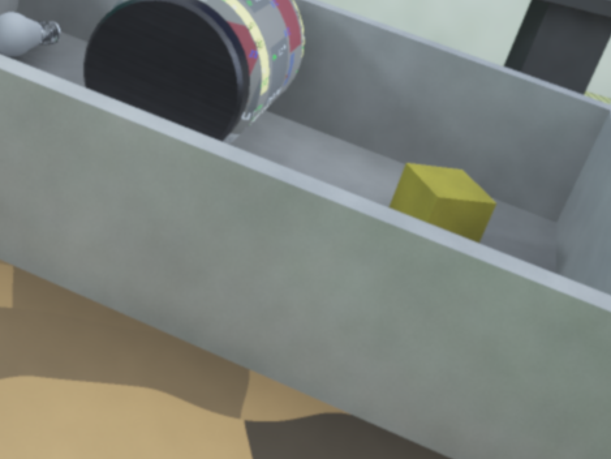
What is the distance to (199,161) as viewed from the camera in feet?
1.066

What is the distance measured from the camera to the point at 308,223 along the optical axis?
324mm

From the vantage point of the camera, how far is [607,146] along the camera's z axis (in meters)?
0.497

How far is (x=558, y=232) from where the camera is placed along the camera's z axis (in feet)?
1.786

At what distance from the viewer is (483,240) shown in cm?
51.0

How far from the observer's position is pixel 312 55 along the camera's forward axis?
1.832ft

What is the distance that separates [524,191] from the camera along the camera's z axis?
22.06 inches

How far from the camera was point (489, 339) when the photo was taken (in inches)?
12.78

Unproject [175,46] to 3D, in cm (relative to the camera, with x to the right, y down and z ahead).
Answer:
(-6.0, -8.4, 43.4)

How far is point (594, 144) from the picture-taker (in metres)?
0.539

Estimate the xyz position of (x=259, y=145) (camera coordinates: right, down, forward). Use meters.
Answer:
(-0.025, -0.047, 0.529)
